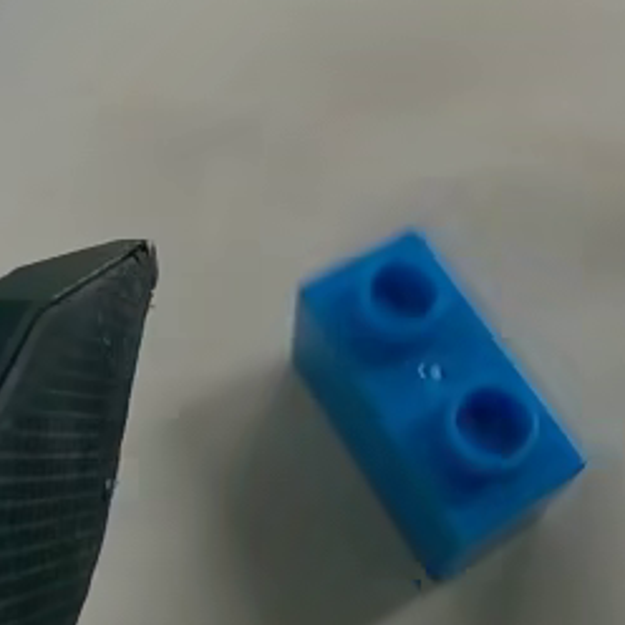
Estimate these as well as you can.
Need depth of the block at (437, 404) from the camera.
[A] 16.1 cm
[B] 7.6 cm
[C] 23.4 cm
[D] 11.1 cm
D
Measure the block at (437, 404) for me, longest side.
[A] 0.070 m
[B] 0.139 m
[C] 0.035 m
C
